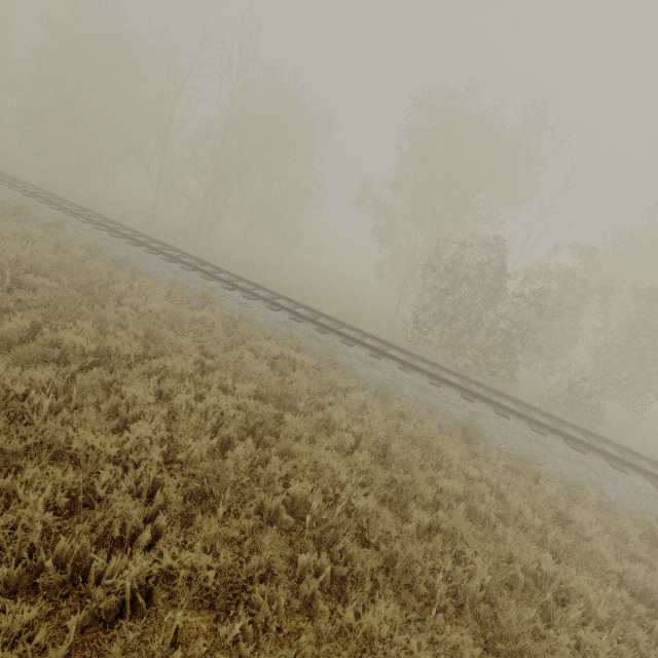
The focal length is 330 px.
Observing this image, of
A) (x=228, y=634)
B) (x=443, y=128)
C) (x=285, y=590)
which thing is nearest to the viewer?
(x=228, y=634)

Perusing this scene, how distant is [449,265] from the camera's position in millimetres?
15250

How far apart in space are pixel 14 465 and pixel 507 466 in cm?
873

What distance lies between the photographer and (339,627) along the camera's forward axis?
3.32 meters

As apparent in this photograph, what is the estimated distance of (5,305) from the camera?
252 inches

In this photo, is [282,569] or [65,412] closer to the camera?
[282,569]

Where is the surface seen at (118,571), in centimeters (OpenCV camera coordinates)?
(-182, 210, 285)

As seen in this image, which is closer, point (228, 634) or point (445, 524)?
point (228, 634)

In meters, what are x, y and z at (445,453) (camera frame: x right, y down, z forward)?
(2.34, 2.50, 6.59)

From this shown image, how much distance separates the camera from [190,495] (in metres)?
4.05

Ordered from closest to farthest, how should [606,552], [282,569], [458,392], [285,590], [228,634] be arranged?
[228,634], [285,590], [282,569], [606,552], [458,392]

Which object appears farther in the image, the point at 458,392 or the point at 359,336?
the point at 359,336

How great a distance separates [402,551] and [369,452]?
7.56 ft

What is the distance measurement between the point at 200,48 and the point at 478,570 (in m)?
33.5

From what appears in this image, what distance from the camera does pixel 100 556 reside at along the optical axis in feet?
9.47

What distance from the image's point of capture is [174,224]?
91.7 ft

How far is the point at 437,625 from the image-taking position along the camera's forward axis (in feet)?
11.7

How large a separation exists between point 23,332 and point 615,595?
10709 mm

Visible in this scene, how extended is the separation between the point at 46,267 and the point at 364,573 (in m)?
10.1

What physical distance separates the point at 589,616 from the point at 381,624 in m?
3.43

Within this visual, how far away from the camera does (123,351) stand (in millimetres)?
5852

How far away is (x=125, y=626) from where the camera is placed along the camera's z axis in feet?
8.63
